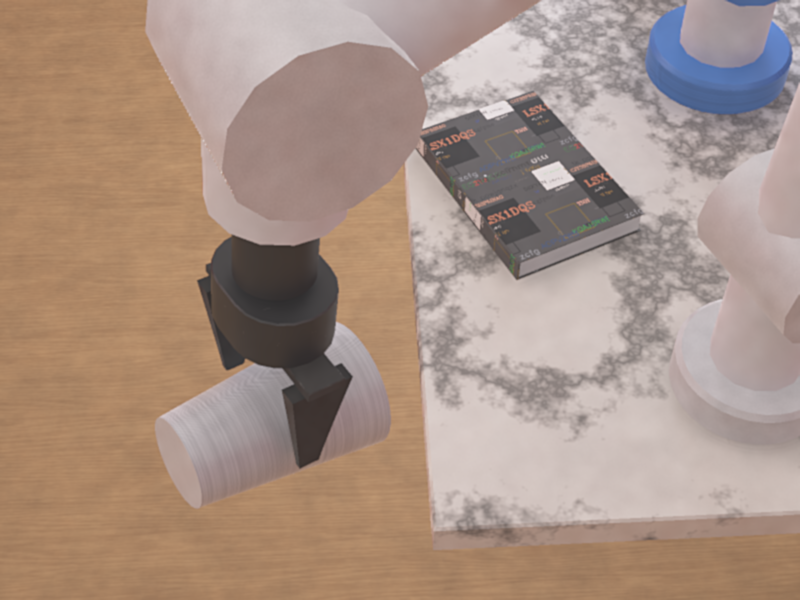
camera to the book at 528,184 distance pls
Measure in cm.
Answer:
around 102.0 centimetres
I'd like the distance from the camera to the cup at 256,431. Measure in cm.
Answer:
around 64.0 centimetres
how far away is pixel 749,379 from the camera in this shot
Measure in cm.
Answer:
around 85.7 centimetres
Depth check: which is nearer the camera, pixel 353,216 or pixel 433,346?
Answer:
pixel 433,346
